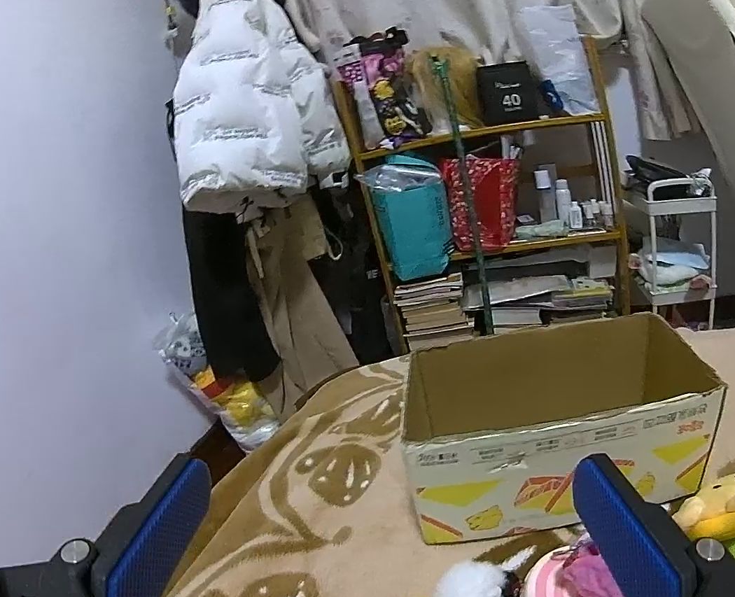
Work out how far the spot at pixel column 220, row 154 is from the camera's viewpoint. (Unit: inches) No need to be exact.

31 inches

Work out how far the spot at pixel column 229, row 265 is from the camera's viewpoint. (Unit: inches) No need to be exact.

42 inches

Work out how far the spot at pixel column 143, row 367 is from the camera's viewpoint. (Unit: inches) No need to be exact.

43 inches

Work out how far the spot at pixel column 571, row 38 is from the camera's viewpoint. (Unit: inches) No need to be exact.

36 inches

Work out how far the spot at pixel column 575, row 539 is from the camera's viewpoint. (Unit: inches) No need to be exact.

11 inches

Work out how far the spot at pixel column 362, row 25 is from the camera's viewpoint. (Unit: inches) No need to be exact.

46 inches

